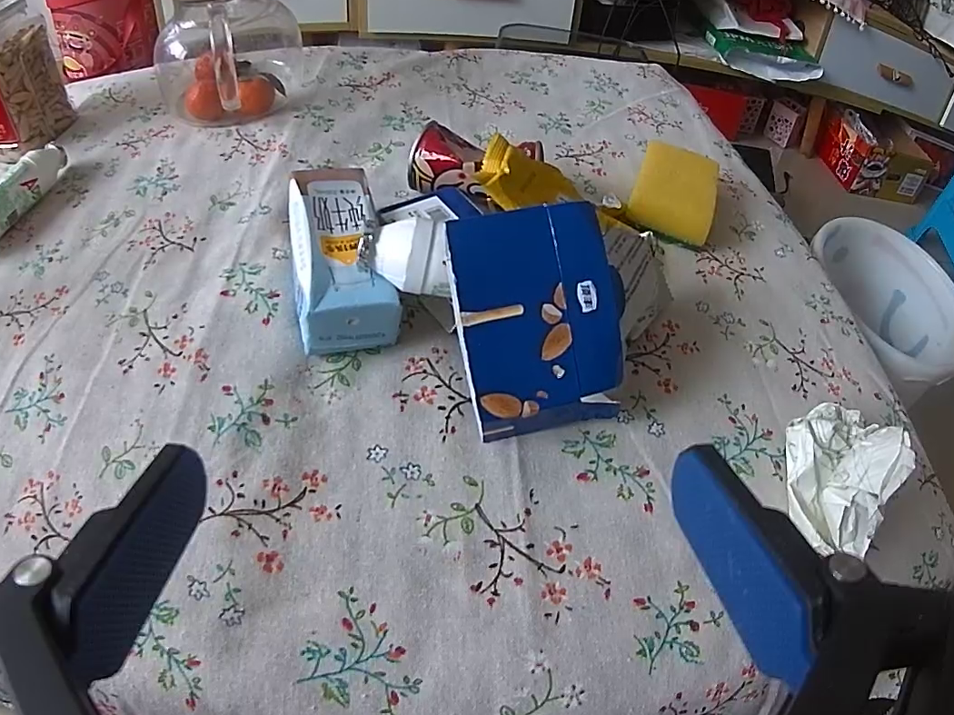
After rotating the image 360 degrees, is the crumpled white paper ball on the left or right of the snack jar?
Right
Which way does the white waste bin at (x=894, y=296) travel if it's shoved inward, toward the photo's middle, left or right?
Left
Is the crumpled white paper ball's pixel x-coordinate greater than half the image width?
Yes
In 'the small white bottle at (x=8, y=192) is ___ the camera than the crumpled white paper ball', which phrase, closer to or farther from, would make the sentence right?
Farther from
